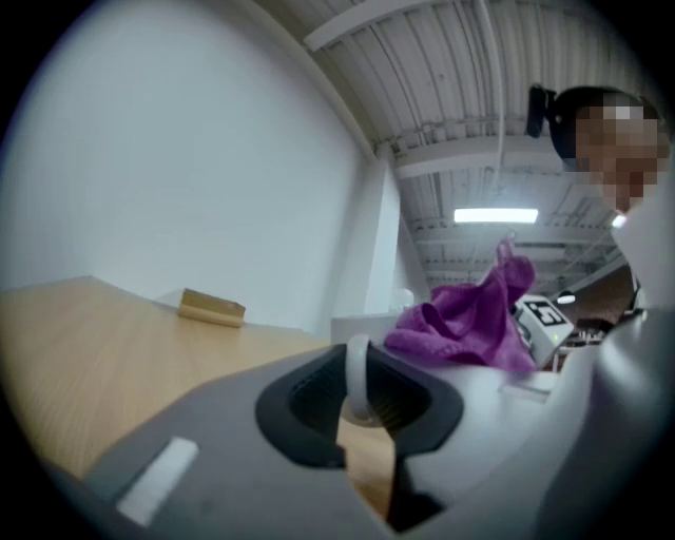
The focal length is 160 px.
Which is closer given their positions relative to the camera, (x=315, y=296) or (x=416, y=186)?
(x=315, y=296)

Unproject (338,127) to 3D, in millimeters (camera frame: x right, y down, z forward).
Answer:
(-75, -1272, 1160)

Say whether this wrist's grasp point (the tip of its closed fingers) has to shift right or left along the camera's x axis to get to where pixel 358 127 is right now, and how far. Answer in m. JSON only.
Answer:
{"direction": "right", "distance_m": 0.103}

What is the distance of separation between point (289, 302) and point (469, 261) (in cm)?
453.3

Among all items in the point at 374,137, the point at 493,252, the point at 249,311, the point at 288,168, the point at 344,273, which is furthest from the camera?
the point at 493,252

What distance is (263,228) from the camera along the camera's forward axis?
0.74 meters

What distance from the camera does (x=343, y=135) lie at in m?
1.23

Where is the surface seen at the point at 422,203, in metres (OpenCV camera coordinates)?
(1.305, -1.109, 2.471)

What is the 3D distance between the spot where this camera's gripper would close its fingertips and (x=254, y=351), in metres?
0.42

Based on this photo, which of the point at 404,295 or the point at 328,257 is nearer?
the point at 328,257

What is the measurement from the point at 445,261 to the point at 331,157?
411.8 centimetres

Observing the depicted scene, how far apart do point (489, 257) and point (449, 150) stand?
3123mm

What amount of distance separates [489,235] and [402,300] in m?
2.43

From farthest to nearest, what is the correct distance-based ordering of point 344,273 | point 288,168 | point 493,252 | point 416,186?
1. point 493,252
2. point 416,186
3. point 344,273
4. point 288,168

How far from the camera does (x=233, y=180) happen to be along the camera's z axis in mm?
594

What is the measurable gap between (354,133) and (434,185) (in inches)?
57.28

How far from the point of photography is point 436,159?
1392mm

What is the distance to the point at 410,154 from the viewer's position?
1.60m

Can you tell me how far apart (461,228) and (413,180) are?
150.9 centimetres

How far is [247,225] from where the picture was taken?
67.1 cm

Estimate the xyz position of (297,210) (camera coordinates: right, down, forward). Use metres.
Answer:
(-0.292, -0.346, 0.908)

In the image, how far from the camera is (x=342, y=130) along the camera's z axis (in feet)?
3.98

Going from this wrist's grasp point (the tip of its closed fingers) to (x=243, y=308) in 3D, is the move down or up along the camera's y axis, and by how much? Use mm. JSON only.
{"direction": "down", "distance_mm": 104}

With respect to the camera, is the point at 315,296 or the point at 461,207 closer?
the point at 315,296

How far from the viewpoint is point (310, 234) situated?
99.9cm

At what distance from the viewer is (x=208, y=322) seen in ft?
1.41

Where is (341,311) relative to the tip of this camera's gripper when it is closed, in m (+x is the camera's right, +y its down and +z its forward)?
(-0.045, 0.270, 1.026)
